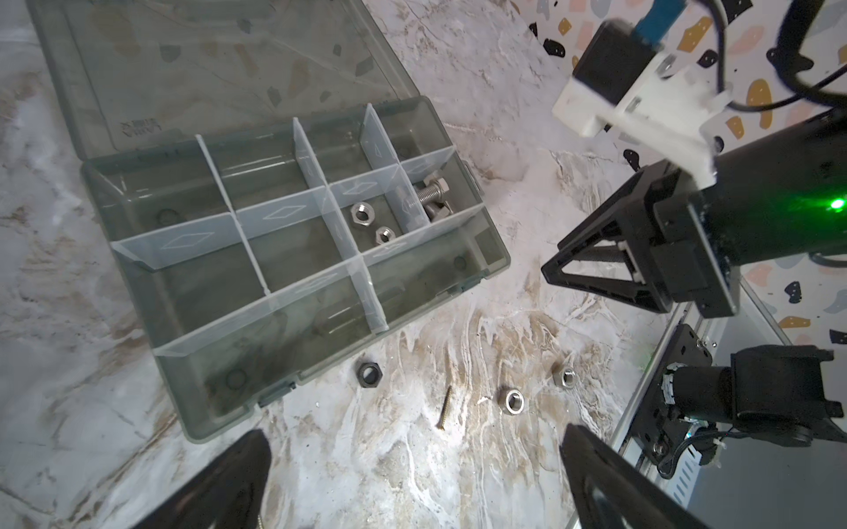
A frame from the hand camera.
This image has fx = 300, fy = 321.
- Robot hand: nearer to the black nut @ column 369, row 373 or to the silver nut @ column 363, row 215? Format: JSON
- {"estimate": "black nut"}
